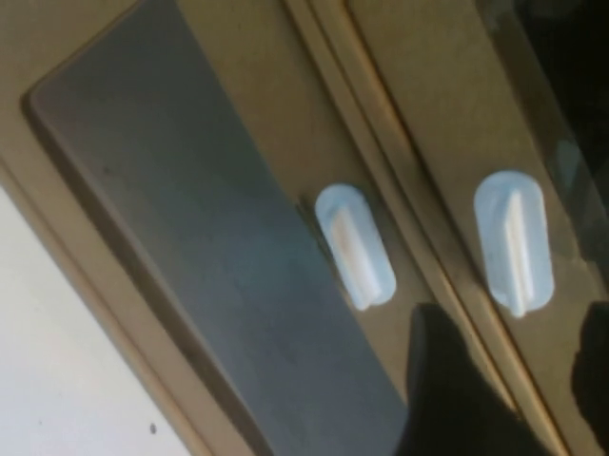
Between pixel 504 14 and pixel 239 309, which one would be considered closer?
pixel 504 14

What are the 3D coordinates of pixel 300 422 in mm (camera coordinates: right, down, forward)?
(1, 72, 221)

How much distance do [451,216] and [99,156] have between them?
0.119m

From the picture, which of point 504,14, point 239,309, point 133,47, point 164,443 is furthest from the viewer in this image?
point 164,443

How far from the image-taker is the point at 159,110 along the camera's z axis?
0.178 meters

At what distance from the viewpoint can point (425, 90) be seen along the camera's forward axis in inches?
5.53

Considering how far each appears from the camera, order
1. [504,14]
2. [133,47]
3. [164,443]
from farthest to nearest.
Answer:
1. [164,443]
2. [133,47]
3. [504,14]

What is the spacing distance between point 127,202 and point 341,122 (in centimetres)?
8.9

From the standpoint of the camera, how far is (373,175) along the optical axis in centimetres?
15.6

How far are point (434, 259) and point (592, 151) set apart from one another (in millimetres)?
48

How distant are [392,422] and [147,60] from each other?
144 mm

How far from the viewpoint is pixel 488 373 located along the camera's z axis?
17.2cm

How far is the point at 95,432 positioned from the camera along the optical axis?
0.229 metres

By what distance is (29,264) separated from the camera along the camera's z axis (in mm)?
230

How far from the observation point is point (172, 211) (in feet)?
0.645

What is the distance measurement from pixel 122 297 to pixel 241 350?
5.4 centimetres

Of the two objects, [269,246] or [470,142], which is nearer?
[470,142]

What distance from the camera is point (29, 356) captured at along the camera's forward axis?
218mm

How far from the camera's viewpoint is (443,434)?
69mm

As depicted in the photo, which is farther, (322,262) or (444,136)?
(322,262)

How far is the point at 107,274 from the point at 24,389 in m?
0.051

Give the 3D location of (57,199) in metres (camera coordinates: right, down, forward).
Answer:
(-0.089, -0.013, 0.217)

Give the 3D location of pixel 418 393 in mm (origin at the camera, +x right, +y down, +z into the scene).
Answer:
(17, 22, 81)
